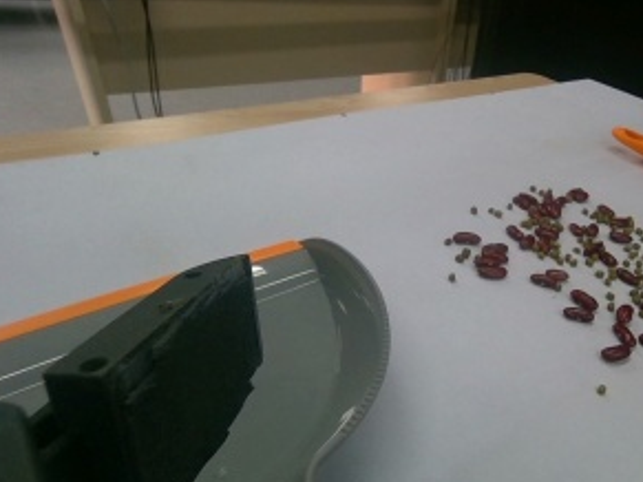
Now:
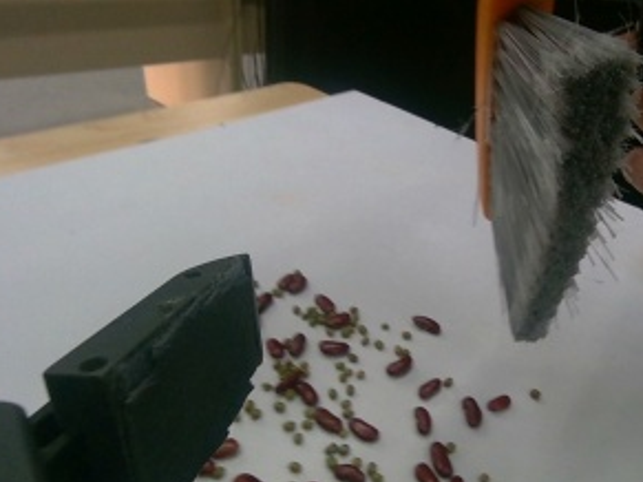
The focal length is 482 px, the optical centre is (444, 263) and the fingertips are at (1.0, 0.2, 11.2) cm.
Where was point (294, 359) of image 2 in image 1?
[593, 238]
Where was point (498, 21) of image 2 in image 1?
out of view
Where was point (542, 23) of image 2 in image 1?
out of view
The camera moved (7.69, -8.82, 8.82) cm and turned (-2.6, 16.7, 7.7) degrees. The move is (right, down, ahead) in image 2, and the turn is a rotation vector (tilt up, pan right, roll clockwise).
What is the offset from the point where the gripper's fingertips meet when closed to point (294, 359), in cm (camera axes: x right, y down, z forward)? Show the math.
Same point in image 1: (593, 238)
Lens distortion: small
With the camera's turn undone = (593, 238) rotated by (2.6, -16.7, -7.7) degrees = (443, 208)
Disparity in y = 208 - 359 = -151 px
Pixels from centre = 208 - 263 = -55 px
Depth = (focal length × move down - pixels from centre × move ahead) / disparity = (482 × (-8.82) - (-55) × 8.82) / (-151) = (-4251.24 - (-485.1)) / (-151) = -3766.14 / (-151) = 24.9 cm
Right of the camera = (x - centre x) × depth / focal length = (294 - 444) × 24.9 / 482 = -7.7 cm
Down from the camera = (y - centre y) × depth / focal length = (359 - 263) × 24.9 / 482 = 5.0 cm
Offset = (right, down, depth) - fingertips = (-7.7, 5.0, 24.9) - (1.0, 0.2, 11.2) = (-8.7, 4.8, 13.7) cm
Between the fingers? no
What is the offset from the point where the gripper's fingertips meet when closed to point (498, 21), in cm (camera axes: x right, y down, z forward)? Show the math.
Same point in image 1: out of view, so can't triangulate
Estimated depth ≈ 14.5 cm
Right of the camera = (x - centre x) × depth / focal length = (498 - 444) × 14.5 / 482 = 1.6 cm
Down from the camera = (y - centre y) × depth / focal length = (21 - 263) × 14.5 / 482 = -7.3 cm
Offset = (right, down, depth) - fingertips = (1.6, -7.3, 14.5) - (1.0, 0.2, 11.2) = (0.6, -7.5, 3.3) cm
Between the fingers? no
